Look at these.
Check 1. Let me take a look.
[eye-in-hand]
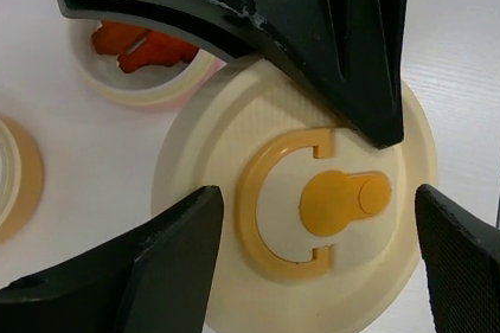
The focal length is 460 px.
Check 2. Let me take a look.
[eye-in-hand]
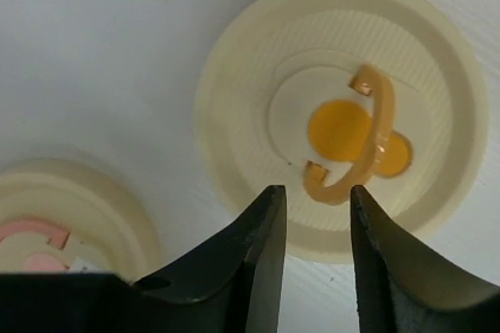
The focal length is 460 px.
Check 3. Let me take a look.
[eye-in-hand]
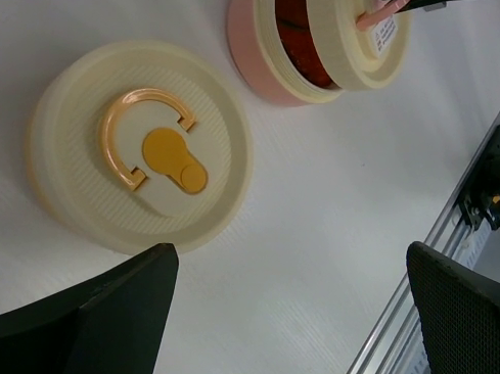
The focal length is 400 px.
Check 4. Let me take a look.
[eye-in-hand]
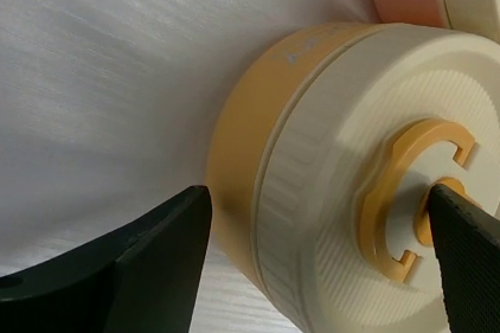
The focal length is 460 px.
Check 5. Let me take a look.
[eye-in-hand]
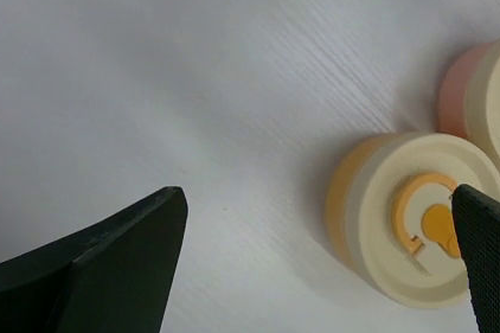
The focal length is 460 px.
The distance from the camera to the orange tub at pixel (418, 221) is 296 mm.
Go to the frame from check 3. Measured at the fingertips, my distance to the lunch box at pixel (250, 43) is 196 mm.
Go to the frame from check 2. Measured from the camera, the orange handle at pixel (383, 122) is 176 mm away.
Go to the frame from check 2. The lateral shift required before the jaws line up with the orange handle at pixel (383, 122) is 26 mm right.
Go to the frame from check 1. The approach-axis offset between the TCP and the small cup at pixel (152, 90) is 161 mm.
